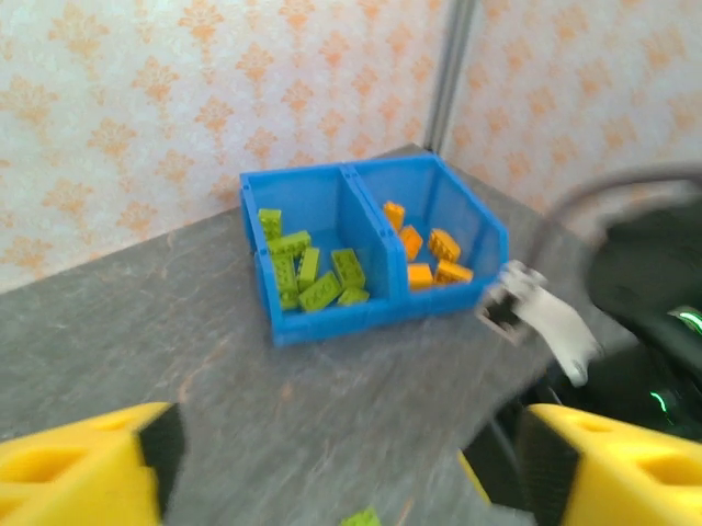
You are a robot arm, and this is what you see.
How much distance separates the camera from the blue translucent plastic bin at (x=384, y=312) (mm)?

approximately 513mm

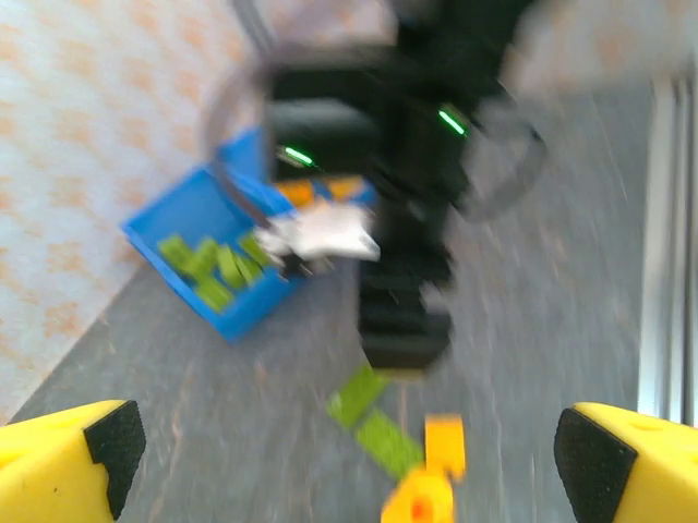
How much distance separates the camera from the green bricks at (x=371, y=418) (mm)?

approximately 408mm

